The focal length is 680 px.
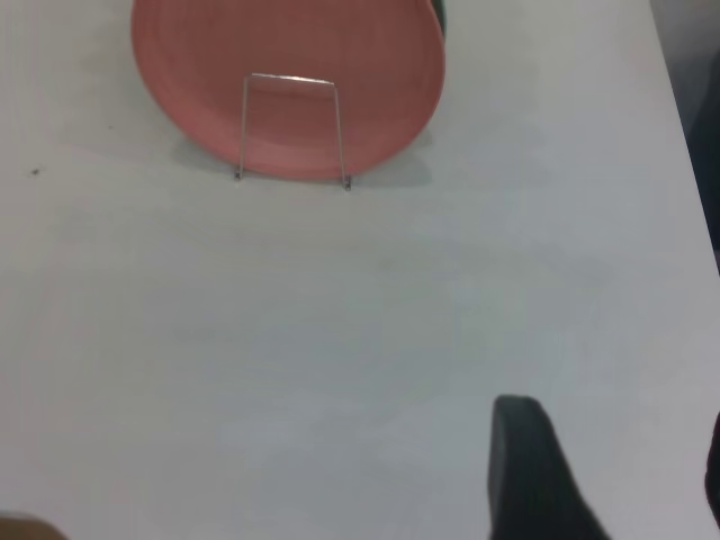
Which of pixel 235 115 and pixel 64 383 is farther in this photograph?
pixel 235 115

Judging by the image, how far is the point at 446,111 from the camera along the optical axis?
584 mm

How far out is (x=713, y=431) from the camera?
45.3 cm

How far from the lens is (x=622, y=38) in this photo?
2.135 ft

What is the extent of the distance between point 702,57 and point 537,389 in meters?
0.563

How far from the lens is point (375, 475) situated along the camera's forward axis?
42.0cm

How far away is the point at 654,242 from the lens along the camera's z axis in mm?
530

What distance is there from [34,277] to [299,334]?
185 mm

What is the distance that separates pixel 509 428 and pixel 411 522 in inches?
12.64

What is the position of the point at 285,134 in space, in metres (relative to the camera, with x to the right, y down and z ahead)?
(-0.054, -0.110, 0.533)

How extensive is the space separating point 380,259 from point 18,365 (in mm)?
250

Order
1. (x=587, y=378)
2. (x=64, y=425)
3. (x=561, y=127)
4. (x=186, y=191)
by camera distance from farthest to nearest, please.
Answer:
(x=561, y=127), (x=186, y=191), (x=587, y=378), (x=64, y=425)

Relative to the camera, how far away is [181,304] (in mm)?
469

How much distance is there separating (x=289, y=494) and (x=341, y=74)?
0.976ft

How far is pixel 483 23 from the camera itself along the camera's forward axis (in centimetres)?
64.7

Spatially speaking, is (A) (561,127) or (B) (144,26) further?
(A) (561,127)

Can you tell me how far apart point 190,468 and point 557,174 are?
1.178 ft

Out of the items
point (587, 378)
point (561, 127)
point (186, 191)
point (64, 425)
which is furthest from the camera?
point (561, 127)

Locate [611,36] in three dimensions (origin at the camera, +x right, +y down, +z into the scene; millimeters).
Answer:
(243, -226, 651)

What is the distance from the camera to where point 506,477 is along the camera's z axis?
97 mm

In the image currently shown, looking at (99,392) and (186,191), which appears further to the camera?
(186,191)

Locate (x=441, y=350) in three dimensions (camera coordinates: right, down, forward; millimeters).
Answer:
(60, 51, 467)

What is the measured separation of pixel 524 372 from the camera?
1.521 feet
